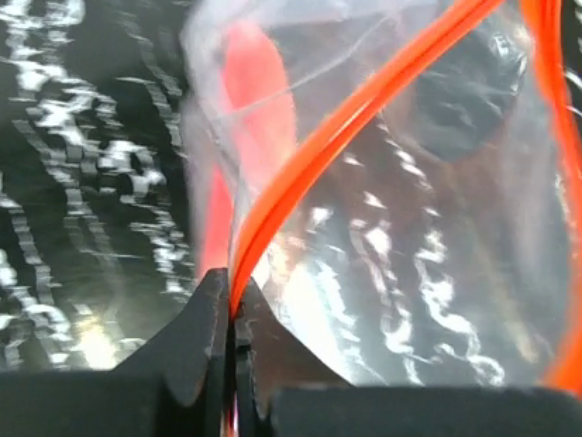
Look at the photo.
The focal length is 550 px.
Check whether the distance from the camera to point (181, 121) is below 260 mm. No
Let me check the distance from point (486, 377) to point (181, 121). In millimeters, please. About 298 mm
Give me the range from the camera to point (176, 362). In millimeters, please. About 84 mm
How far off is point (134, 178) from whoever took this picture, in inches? About 15.4 in
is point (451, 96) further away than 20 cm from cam Yes
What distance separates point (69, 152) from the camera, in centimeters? About 38.4 cm
